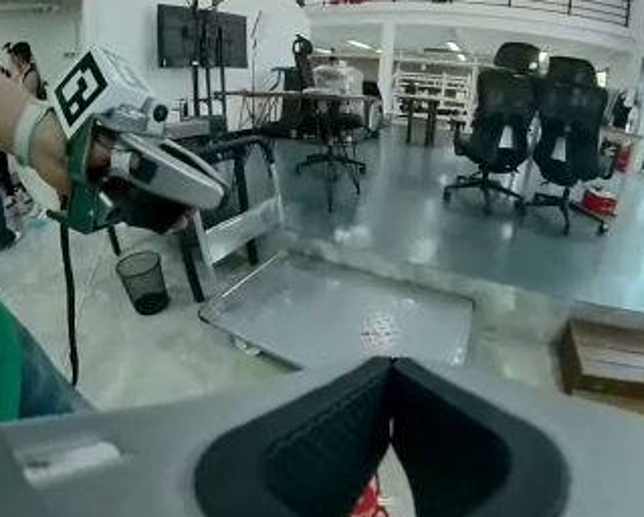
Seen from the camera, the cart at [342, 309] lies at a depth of 1.4 meters.
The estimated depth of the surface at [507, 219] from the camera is 1.9 meters.
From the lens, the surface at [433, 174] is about 2.8 meters away.
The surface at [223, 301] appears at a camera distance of 1.4 meters.
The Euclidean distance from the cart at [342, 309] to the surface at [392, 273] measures 0.3 meters.
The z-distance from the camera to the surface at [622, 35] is 3.0 meters.
